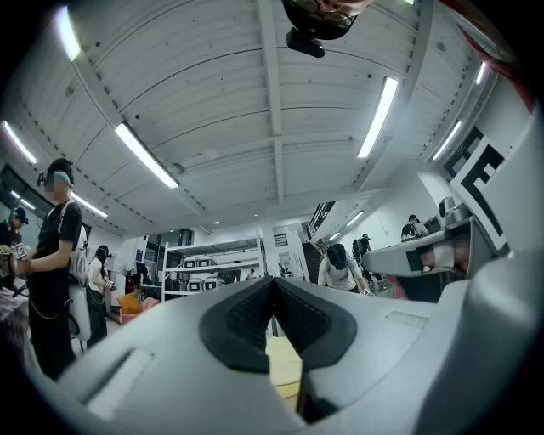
Query: depth of the spot at (x=266, y=182)
No need to be exact.
Result: about 254 centimetres
Query: Camera distance of the spot at (x=314, y=204)? No need to be exact.
Result: about 306 centimetres
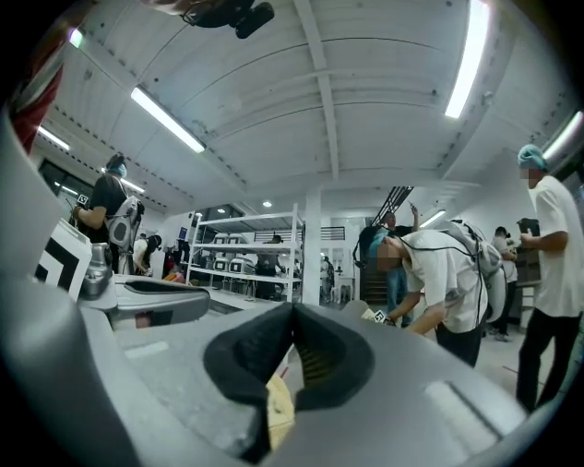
Query: depth of the spot at (x=282, y=125)
No need to be exact.
Result: about 158 centimetres
Query: Camera distance of the spot at (x=386, y=175)? No need to be exact.
Result: about 207 centimetres
